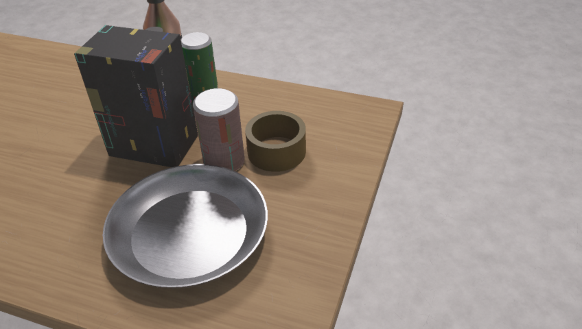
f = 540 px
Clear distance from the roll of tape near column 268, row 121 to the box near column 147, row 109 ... 9 cm
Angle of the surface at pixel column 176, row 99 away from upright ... 0°
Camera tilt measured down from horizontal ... 42°
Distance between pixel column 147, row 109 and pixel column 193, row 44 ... 16 cm
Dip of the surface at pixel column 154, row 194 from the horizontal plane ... 31°
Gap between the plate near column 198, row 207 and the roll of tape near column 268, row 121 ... 5 cm
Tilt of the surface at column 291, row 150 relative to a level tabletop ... 90°
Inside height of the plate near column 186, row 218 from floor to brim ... 3 cm
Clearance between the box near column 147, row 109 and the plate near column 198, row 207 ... 3 cm
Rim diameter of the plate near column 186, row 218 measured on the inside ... 22 cm
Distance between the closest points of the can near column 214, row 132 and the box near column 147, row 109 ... 3 cm
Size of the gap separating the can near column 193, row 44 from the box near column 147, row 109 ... 6 cm
